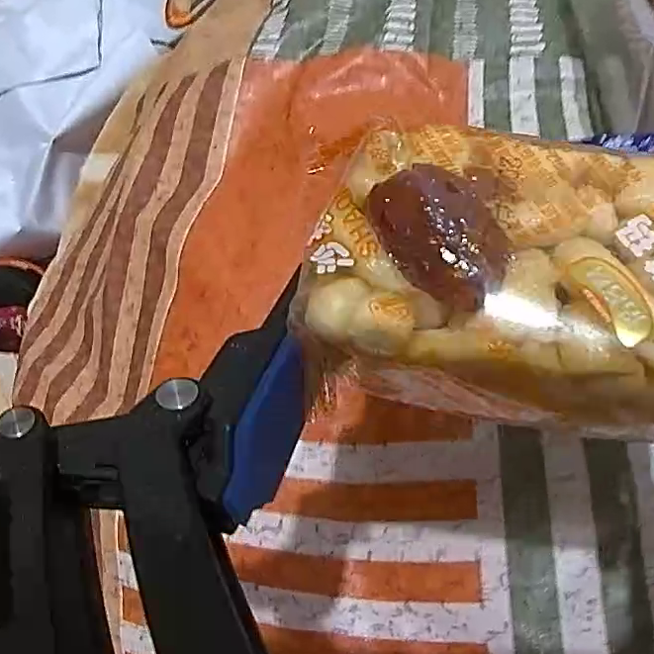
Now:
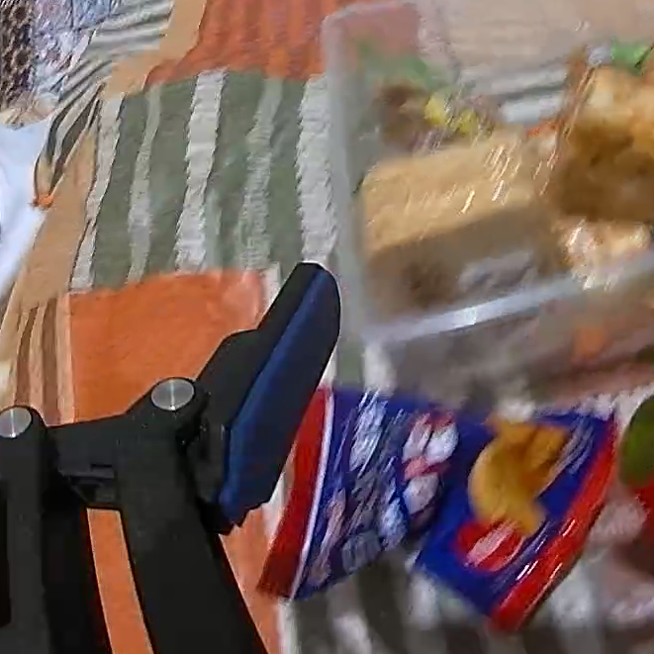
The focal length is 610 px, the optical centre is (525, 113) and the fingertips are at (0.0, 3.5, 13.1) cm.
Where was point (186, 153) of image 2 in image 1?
out of view
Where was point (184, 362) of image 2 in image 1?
[390, 120]
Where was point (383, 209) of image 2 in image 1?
out of view
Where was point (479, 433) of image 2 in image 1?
out of view
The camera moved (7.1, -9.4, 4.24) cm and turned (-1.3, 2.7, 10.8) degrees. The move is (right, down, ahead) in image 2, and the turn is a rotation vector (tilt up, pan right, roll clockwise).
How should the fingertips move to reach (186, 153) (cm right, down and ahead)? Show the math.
Same point in image 1: out of view, so can't triangulate
Depth by eye ≈ 27.3 cm
Right of the camera ≈ -17.1 cm
Down from the camera ≈ 2.0 cm
Offset = (right, down, depth) − fingertips = (-17.1, 2.0, 27.3) − (0.0, 3.5, 13.1) = (-17.1, -1.5, 14.2) cm
Between the fingers? no
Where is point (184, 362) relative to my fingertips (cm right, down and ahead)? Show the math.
Same point in image 1: (390, 120)
Lens distortion: too large to triangulate
Depth by eye ≈ 20.9 cm
Right of the camera ≈ -14.2 cm
Down from the camera ≈ 10.4 cm
Offset = (right, down, depth) − fingertips = (-14.2, 10.4, 20.9) − (0.0, 3.5, 13.1) = (-14.2, 6.9, 7.8) cm
Between the fingers? no
